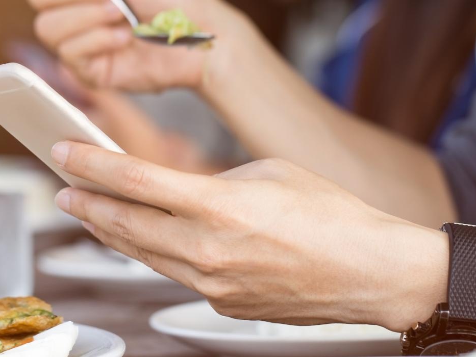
- From end to end, how long is the chopped food on spoon located at x=169, y=26? Report lengths in centimetres. Reply in plain English.
- The longest visible dimension of the chopped food on spoon located at x=169, y=26 is 4.7cm.
- In terms of distance to the camera, which is greater: the chopped food on spoon located at x=169, y=26 or the white smartphone? Reply in plain English.
- Measured from the camera, the farther of the chopped food on spoon located at x=169, y=26 and the white smartphone is the chopped food on spoon.
